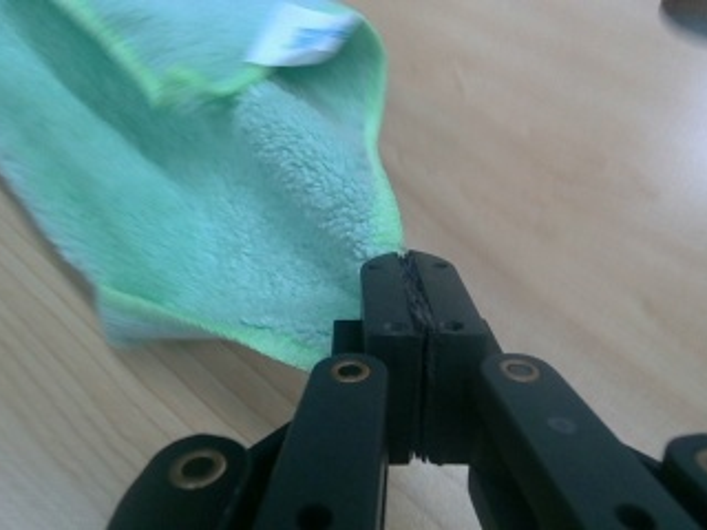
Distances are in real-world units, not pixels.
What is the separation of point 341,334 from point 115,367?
12.4cm

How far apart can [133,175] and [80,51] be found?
61 mm

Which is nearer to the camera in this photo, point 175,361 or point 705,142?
point 175,361

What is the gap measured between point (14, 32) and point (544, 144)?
239 mm

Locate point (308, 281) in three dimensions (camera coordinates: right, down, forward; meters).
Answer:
(-0.016, 0.006, 0.166)

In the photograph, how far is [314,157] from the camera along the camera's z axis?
6.50 inches

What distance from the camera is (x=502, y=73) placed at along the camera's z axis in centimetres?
24.2

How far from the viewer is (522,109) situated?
231 millimetres

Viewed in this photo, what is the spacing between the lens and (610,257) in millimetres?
193

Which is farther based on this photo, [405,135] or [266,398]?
[405,135]

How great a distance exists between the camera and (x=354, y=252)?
0.500 feet

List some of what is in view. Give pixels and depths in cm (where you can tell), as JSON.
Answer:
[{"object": "cloth", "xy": [193, 199], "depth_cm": 18.6}, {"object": "hem", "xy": [392, 219]}, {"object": "small white sewn-in label", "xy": [301, 32], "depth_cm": 18.2}]

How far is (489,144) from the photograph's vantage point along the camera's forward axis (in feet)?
0.727

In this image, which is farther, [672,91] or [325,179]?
[672,91]

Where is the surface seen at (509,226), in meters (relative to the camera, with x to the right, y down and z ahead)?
(0.066, -0.016, 0.201)

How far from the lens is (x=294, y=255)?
17.0 cm

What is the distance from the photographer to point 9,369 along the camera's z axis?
0.180m

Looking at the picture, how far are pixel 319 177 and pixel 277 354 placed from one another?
6.0 cm
